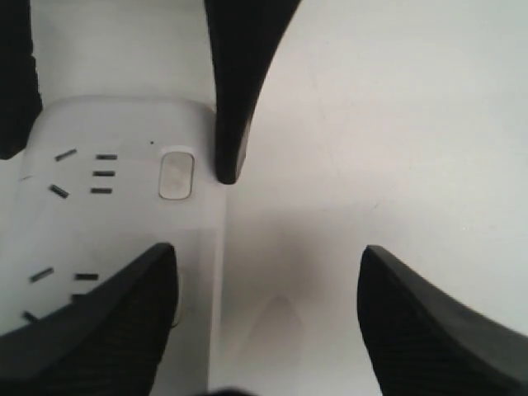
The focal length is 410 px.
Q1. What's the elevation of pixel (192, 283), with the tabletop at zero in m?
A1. Its height is 0.025 meters.

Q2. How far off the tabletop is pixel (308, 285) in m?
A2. It's 0.000 meters up.

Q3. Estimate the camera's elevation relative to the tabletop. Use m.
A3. It's 0.164 meters up.

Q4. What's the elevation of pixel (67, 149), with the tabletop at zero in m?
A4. Its height is 0.025 meters.

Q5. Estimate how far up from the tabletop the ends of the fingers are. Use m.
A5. The tips are 0.040 meters up.

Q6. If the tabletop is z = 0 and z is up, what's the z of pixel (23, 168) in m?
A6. It's 0.024 meters up.

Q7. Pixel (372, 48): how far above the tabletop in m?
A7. It's 0.000 meters up.

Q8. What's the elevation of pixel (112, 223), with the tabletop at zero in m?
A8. It's 0.025 meters up.

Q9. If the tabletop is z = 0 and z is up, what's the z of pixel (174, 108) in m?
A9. It's 0.025 meters up.

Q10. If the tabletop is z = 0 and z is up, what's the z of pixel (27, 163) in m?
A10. Its height is 0.024 meters.

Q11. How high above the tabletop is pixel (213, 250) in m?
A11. It's 0.023 meters up.

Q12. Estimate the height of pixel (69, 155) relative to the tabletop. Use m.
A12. It's 0.025 meters up.

